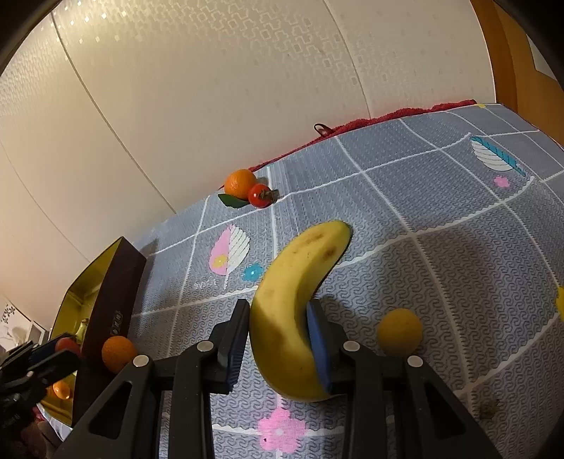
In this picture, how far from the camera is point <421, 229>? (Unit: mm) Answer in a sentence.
The depth is 135 mm.

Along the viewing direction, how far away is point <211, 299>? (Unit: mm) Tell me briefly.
Maybe 181 mm.

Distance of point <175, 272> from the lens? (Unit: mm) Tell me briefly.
235 mm, roughly.

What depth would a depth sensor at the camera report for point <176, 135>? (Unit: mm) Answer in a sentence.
It's roughly 290 mm from the lens.

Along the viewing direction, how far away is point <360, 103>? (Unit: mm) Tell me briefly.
Depth: 268 mm.

